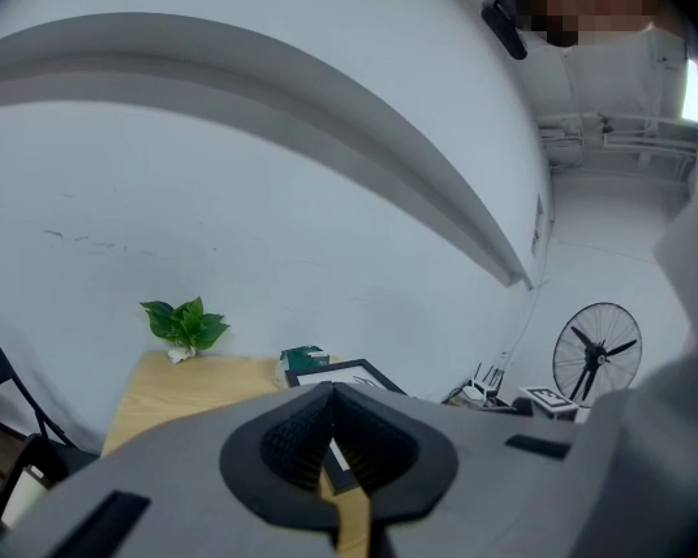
<question>Where along the depth axis is point (259, 132), counting from the camera? I need it in inches.</question>
<answer>16.3 inches</answer>
<question>How much distance separates the camera from point (251, 307)? I need it in inches.</question>
<answer>19.9 inches</answer>
<question>I need to know which is nearer the camera, point (155, 281) or point (263, 332).</question>
<answer>point (155, 281)</answer>
<question>Looking at this photo, is point (475, 350) or point (180, 349) farther from where the picture was taken?</question>
<answer>point (475, 350)</answer>
<question>What is the depth value of point (242, 242)? I need it in inches.</question>
<answer>18.1 inches</answer>
